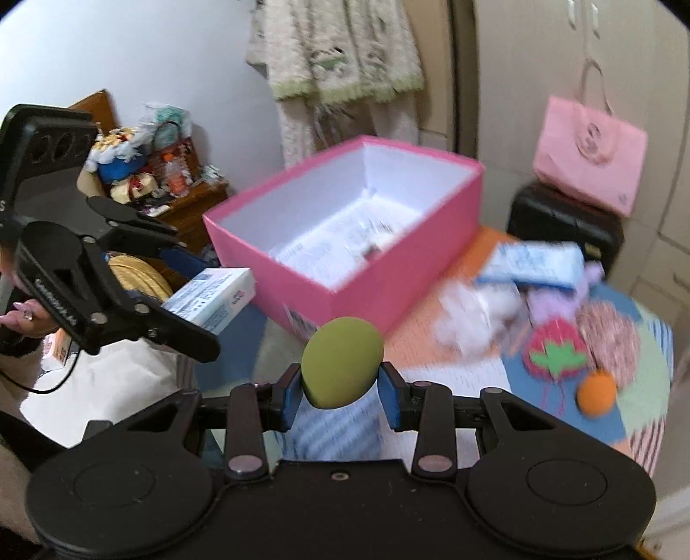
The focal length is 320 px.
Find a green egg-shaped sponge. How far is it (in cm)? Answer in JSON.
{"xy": [343, 354], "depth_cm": 13.7}
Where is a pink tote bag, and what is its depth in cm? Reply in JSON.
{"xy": [590, 154], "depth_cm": 59.9}
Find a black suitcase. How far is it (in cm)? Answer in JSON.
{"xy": [542, 214], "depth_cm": 73.3}
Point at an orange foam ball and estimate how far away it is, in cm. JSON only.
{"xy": [597, 387], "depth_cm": 20.9}
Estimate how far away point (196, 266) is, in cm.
23.2
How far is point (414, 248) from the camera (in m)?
0.285
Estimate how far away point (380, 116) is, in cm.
113.3
